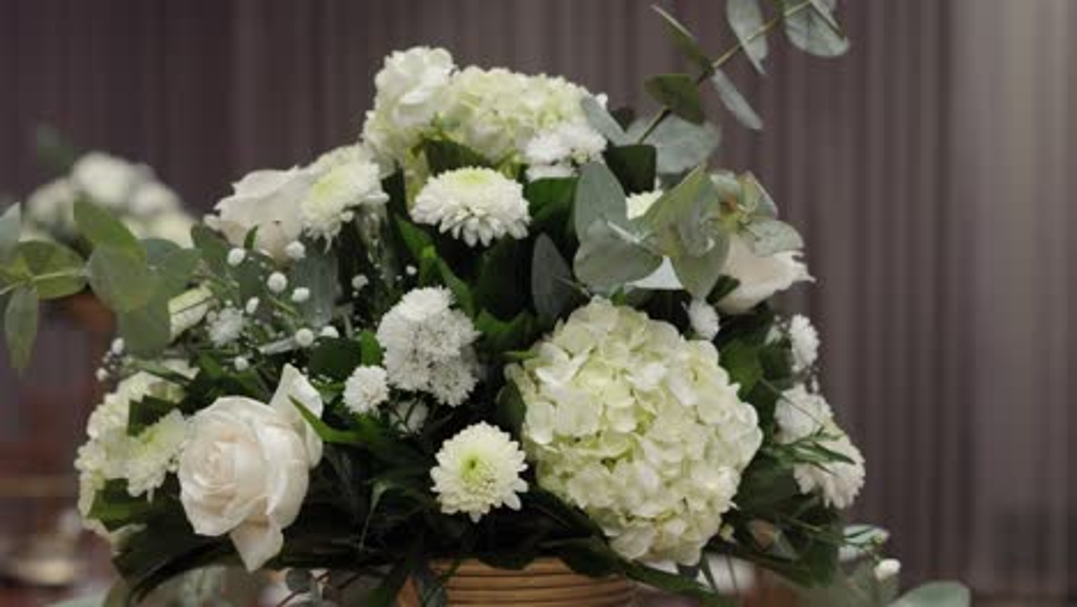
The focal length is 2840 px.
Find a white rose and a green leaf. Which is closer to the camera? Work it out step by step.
White rose: at (245, 477), depth ≈ 172.0 cm
Green leaf: at (680, 143), depth ≈ 195.6 cm
Depths: 172.0 < 195.6
Answer: white rose
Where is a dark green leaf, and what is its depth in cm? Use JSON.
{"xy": [551, 279], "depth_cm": 178.8}
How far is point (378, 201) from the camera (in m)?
1.864
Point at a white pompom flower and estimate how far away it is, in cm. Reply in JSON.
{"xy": [472, 205], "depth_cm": 179.3}
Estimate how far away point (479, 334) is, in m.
1.778
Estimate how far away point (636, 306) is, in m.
1.816
